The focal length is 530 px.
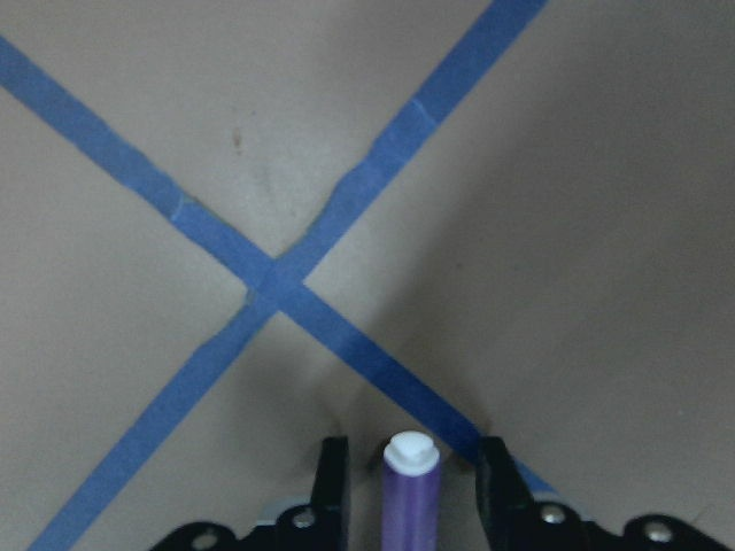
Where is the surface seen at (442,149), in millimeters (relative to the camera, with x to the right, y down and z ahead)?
(18, -32, 134)

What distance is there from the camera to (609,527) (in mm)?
163

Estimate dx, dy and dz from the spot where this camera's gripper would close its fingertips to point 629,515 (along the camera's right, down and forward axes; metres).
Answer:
(0.066, 0.015, 0.001)

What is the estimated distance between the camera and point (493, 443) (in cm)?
14.9

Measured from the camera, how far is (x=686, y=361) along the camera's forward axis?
149 millimetres

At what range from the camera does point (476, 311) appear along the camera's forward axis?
0.145 meters

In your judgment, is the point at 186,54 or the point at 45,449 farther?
the point at 45,449

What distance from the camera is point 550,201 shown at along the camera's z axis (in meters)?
0.137

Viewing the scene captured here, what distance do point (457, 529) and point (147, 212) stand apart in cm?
12.9

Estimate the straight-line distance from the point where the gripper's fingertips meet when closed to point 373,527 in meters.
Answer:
0.023

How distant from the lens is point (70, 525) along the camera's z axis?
0.164 meters

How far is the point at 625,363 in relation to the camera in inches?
5.86

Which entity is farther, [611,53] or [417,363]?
[417,363]

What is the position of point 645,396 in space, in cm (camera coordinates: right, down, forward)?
(7.8, 3.4, 15.1)

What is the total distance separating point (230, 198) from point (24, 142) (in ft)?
0.175

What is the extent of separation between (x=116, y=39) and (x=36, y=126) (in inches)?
1.20

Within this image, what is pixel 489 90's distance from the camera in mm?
131

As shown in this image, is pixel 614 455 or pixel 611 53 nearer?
pixel 611 53

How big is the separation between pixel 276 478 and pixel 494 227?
9.7cm

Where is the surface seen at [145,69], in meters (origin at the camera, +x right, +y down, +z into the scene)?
(-0.055, -0.051, 0.130)

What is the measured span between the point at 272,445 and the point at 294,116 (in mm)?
93

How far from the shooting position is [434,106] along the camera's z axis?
132 mm

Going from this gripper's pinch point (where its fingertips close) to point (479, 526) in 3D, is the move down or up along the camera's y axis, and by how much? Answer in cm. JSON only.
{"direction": "down", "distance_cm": 1.9}

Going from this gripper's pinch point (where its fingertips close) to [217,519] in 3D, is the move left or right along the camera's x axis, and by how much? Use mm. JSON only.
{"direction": "left", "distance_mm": 59}

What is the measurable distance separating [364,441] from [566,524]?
63mm
